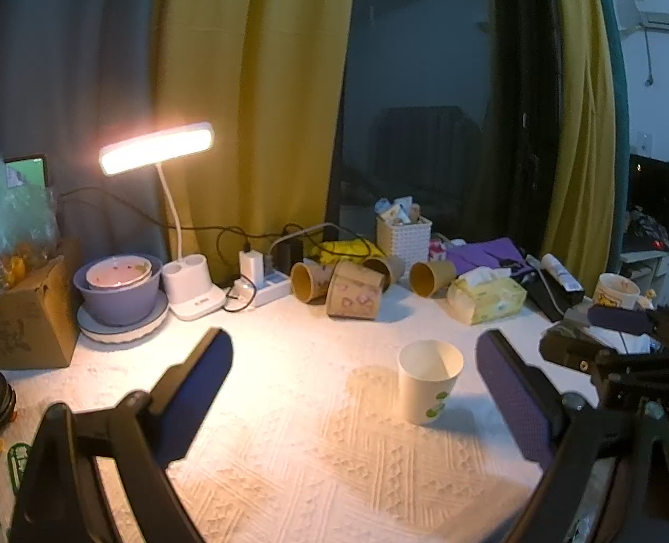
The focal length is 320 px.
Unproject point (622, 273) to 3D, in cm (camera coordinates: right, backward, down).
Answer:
(108.4, -85.4, 3.6)

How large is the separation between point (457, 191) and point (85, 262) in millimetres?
1129

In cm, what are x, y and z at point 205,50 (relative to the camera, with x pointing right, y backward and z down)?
(-21.7, -39.9, -35.3)

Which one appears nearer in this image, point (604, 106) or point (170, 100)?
point (170, 100)

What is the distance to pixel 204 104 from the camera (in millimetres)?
449

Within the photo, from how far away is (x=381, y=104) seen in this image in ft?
2.646

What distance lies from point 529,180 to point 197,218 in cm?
112.8

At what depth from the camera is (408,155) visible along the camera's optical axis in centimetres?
90.3

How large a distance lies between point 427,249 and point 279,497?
576 millimetres

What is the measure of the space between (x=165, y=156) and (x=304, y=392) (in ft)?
1.131

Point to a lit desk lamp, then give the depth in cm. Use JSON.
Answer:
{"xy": [158, 149], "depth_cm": 33.2}

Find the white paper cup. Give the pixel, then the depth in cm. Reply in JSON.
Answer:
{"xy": [429, 382], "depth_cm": 28.9}

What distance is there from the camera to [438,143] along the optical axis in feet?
3.118

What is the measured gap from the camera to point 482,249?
0.711 meters

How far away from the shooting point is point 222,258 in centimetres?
57.7

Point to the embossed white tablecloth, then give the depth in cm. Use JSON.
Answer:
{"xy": [302, 474], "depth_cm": 26.8}

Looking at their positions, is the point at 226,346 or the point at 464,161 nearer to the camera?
the point at 226,346

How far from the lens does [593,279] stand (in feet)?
3.100

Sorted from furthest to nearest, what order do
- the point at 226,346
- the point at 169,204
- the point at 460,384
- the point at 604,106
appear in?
the point at 604,106
the point at 169,204
the point at 460,384
the point at 226,346

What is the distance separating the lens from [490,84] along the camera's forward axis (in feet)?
3.326
